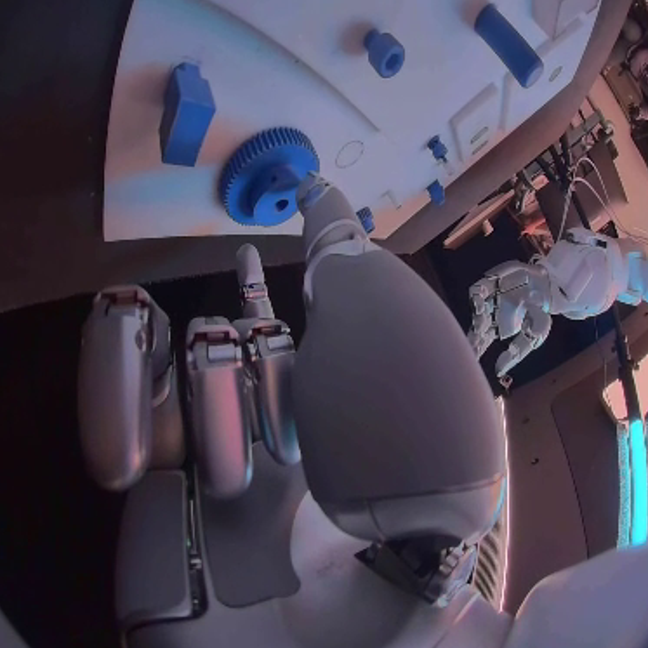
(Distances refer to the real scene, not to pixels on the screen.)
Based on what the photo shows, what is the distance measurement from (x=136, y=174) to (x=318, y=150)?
10.7cm

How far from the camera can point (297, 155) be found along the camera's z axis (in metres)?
0.11

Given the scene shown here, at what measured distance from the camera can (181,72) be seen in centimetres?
5.0

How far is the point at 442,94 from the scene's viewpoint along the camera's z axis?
125mm

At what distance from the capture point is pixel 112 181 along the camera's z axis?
0.07m

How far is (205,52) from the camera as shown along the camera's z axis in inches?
2.11

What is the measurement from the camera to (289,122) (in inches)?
4.01

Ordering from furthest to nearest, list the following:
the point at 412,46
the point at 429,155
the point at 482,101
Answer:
1. the point at 429,155
2. the point at 482,101
3. the point at 412,46

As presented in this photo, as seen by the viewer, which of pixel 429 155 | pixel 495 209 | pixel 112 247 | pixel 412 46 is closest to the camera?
pixel 412 46

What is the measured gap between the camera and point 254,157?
9.8 centimetres

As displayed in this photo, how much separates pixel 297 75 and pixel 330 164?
0.07 meters

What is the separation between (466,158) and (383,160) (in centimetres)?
15.3

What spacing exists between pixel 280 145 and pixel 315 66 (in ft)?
0.12

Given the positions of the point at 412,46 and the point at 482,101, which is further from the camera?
the point at 482,101

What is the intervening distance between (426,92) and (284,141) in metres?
0.10

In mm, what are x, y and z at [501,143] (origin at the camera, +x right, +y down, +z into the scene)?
(274, -211, 253)

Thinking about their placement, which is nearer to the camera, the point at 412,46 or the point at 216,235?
the point at 412,46

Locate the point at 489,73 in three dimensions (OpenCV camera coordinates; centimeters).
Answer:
(13.8, -15.7, 11.8)

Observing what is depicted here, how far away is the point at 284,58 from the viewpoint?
0.07 metres

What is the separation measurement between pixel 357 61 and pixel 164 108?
82 mm

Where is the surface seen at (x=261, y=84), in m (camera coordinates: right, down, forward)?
(-0.026, -0.082, 0.076)

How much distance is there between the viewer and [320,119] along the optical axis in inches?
4.32

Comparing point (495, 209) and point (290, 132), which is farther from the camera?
point (495, 209)
